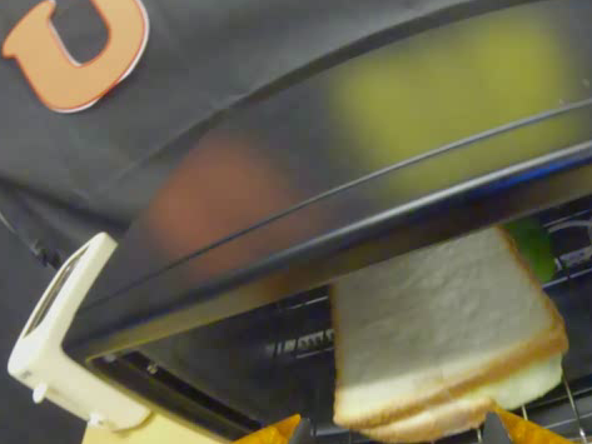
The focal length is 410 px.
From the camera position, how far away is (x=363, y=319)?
0.568 feet

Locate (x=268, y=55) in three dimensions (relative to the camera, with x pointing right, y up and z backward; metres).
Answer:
(-0.053, 0.272, -0.545)

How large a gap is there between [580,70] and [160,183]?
0.659 meters

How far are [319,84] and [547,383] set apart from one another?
22.3 cm

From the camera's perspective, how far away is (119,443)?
0.369 meters

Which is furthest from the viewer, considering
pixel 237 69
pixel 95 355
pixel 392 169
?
pixel 237 69

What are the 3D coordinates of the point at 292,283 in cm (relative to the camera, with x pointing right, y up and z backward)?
(-0.1, -1.7, -10.1)

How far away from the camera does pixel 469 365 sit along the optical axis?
0.125 m

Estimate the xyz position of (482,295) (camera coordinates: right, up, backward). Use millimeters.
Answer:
(72, -32, -145)

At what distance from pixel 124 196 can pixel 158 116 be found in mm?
179

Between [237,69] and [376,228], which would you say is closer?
[376,228]

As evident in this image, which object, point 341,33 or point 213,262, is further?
point 341,33

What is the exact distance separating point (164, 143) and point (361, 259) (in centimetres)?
61.4

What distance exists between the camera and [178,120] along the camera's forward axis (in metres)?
0.617

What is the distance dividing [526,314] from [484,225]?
70 millimetres

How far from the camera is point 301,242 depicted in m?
0.098

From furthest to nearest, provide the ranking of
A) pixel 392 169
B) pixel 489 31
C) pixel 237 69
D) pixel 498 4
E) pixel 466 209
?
pixel 237 69
pixel 498 4
pixel 489 31
pixel 392 169
pixel 466 209

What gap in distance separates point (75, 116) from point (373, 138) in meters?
0.696

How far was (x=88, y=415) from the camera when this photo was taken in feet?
1.145

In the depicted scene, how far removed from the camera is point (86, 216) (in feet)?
2.412

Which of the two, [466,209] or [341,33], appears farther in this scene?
[341,33]

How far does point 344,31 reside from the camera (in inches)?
19.99

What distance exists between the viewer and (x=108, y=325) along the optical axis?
133mm
